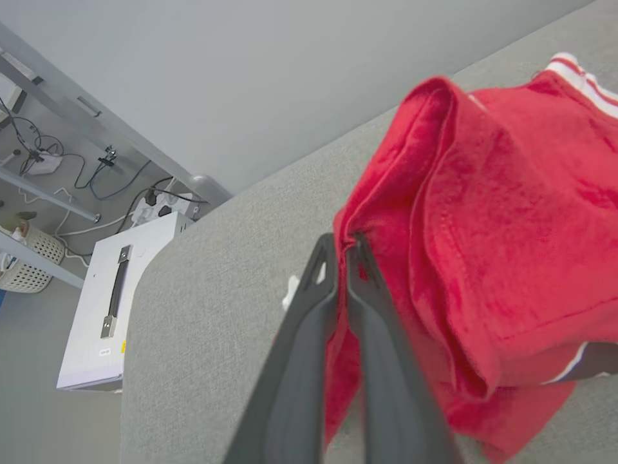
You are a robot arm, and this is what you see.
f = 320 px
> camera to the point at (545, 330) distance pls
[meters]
0.119 meters.
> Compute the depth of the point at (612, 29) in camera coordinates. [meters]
0.251 meters.
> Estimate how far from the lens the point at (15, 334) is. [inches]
41.6 inches.
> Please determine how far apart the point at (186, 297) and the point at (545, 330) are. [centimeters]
30.1 centimeters.
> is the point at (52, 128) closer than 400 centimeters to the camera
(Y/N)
Y.
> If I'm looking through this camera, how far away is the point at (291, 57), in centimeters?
45.3 centimeters.
